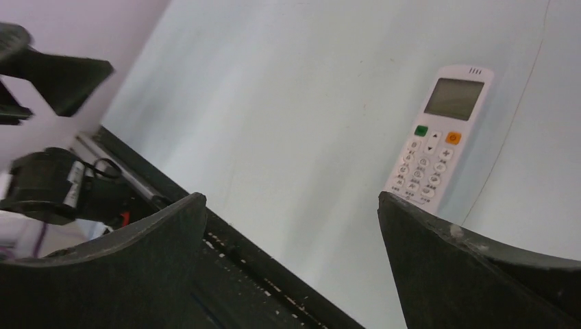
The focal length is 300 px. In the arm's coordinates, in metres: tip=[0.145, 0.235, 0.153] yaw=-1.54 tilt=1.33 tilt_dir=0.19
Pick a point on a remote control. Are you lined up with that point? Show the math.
Remote control: pixel (444, 123)
Where the gripper would land if lowered vertically: (377, 238)
Offset right in the image ≈ 0.072 m
Offset up in the image ≈ 0.091 m
Image right, in the arm's axes = (cos(yaw), sin(yaw)) = (cos(-1.54), sin(-1.54)) = (0.031, -1.000)
Image up, in the arm's axes = (-sin(yaw), cos(yaw)) = (1.000, 0.031)
Move = offset right × image right + offset up × image up = 0.072 × (0.031, -1.000) + 0.091 × (1.000, 0.031) = (0.093, -0.069) m
New position = tip + move = (0.145, 0.235) + (0.093, -0.069) = (0.238, 0.166) m
Length of the move = √(0.093² + (-0.069)²) = 0.116 m
Lined up (within 0.02 m)? 0.116 ≥ 0.02, so no
